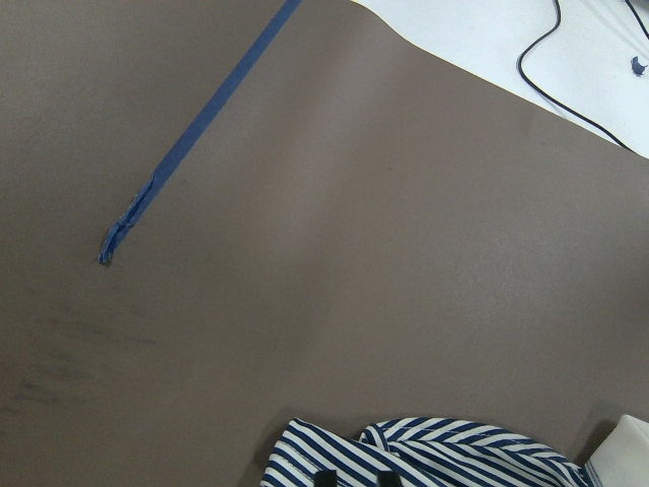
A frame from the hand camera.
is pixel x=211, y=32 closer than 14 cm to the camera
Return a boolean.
false

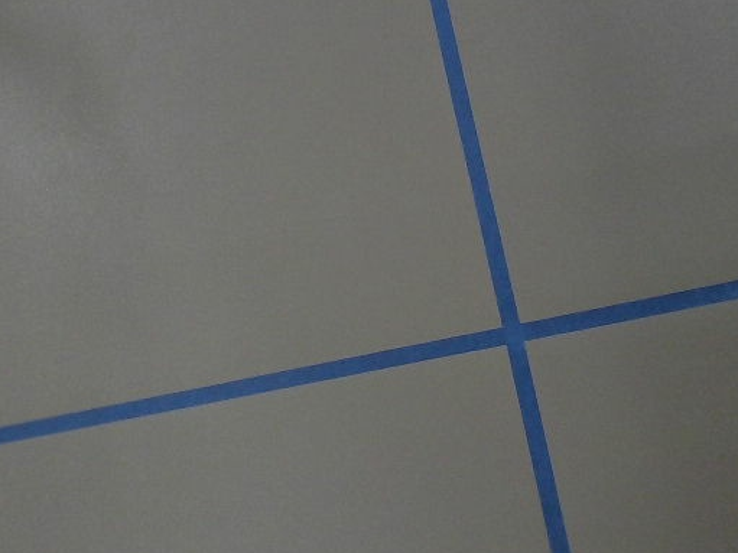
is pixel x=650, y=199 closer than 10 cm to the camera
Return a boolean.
false

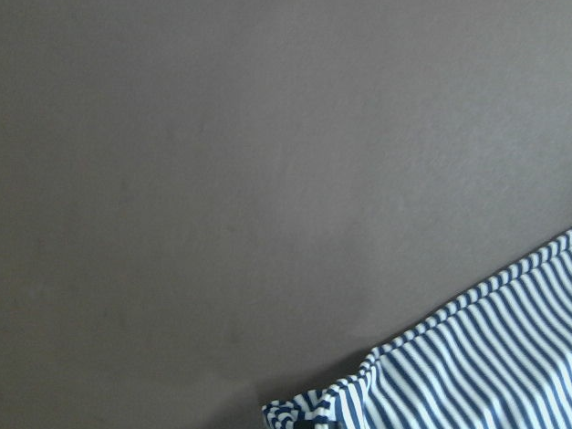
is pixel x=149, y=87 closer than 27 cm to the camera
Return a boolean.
true

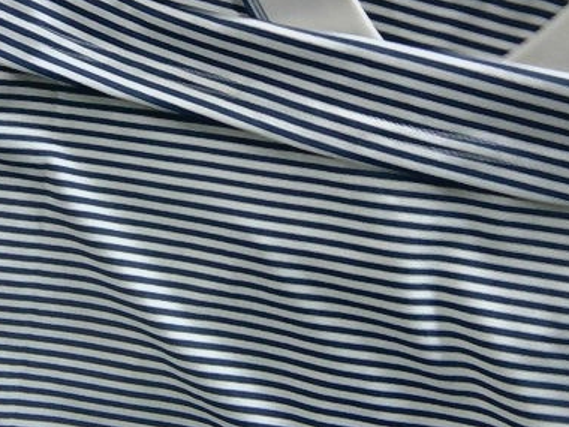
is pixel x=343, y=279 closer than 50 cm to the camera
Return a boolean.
true

